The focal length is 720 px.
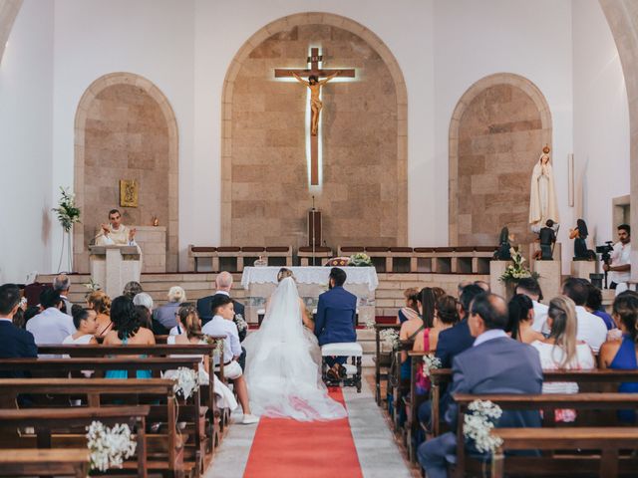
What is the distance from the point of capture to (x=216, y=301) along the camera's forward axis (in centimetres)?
573

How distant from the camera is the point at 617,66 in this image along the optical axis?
1166 cm

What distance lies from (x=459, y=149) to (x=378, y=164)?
5.62ft

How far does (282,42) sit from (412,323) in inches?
436

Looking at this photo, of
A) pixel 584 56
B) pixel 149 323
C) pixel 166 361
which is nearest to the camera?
pixel 166 361

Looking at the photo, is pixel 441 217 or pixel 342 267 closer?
pixel 342 267

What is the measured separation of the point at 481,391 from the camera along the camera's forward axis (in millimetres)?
3260

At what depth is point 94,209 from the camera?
14031mm

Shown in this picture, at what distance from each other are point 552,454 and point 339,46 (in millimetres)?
13085

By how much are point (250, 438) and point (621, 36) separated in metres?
6.72

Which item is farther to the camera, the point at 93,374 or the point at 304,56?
the point at 304,56

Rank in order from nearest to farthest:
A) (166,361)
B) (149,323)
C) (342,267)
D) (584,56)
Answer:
(166,361), (149,323), (342,267), (584,56)

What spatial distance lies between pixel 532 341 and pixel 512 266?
22.5ft

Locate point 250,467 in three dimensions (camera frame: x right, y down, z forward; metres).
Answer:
(-0.44, 1.48, 4.65)

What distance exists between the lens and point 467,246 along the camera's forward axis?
1432 centimetres

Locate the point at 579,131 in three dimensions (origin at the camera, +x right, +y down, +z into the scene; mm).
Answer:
(4929, -2026, 13633)

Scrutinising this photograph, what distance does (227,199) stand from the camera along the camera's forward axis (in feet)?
49.7

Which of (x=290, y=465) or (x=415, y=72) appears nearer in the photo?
(x=290, y=465)

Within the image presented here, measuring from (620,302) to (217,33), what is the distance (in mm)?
12638

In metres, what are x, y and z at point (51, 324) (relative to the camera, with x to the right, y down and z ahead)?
(-2.14, 0.68, 5.77)

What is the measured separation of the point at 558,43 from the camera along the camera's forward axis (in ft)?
46.4

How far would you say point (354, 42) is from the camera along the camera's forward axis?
15.4 metres

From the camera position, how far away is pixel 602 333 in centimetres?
491
